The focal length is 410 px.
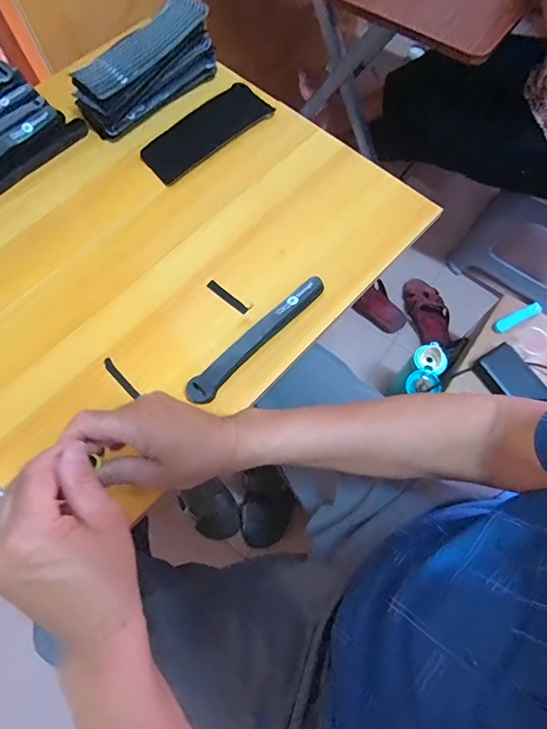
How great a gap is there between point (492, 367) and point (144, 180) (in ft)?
2.116

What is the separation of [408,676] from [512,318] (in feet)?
2.187

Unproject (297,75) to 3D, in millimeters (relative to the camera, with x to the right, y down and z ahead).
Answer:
(65, -787, 1129)

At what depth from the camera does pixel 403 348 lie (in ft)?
3.295

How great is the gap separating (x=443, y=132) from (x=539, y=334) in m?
0.438

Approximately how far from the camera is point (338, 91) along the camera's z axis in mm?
859

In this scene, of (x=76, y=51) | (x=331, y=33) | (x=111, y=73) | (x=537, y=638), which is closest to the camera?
(x=537, y=638)

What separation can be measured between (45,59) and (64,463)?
28.15 inches

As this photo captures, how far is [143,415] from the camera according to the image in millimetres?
324

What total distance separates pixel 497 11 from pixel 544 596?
760 millimetres

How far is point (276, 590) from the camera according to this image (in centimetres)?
49.6

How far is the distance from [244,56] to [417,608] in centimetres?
132.8

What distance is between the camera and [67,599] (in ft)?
0.797

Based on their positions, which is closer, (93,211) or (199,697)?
(199,697)

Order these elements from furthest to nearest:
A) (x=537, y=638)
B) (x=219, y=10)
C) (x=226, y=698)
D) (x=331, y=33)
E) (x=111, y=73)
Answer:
1. (x=219, y=10)
2. (x=331, y=33)
3. (x=111, y=73)
4. (x=226, y=698)
5. (x=537, y=638)

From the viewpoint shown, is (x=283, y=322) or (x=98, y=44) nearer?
(x=283, y=322)

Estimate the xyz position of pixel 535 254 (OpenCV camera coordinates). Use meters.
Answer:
(0.570, -0.239, 0.901)

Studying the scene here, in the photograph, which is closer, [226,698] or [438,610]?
[438,610]

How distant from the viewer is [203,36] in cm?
58.9

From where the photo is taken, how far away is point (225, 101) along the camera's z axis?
60.3 cm

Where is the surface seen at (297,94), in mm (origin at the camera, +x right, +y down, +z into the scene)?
(67, -764, 1170)

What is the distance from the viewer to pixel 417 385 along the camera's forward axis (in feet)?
2.487

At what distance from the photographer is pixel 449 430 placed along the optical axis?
33.6 centimetres
